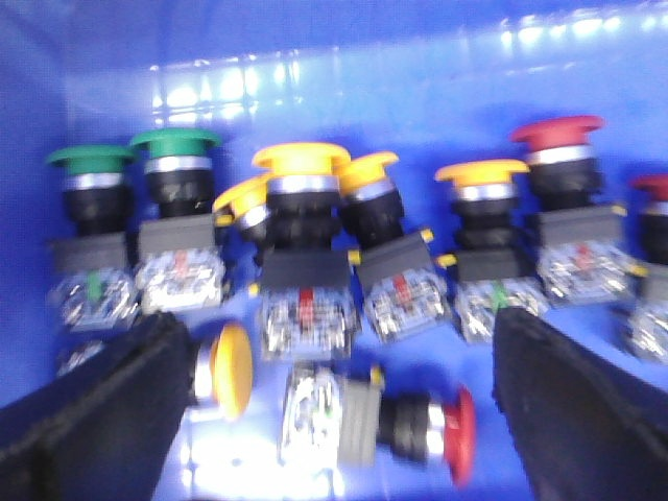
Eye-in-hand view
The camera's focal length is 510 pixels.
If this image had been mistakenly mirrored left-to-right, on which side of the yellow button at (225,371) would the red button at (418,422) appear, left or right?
Left.
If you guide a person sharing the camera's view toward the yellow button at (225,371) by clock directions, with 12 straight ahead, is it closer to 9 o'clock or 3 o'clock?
9 o'clock.
